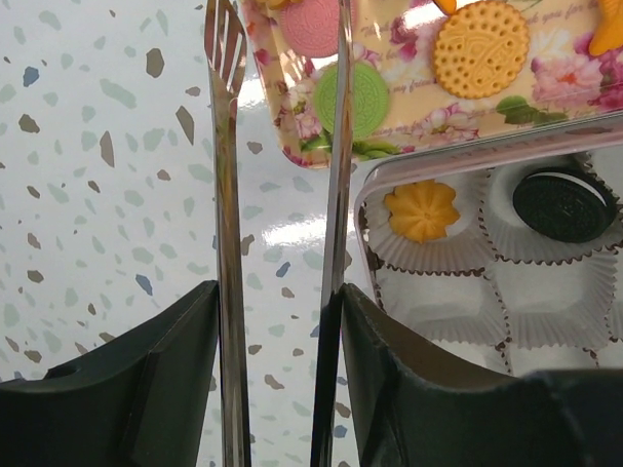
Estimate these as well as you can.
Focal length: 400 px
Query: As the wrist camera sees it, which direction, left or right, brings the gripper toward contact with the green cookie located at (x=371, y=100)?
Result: Right
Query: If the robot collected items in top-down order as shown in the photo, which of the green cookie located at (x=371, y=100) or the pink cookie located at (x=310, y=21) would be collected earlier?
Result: The pink cookie
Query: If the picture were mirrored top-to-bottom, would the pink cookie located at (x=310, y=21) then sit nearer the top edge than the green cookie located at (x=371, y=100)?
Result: No
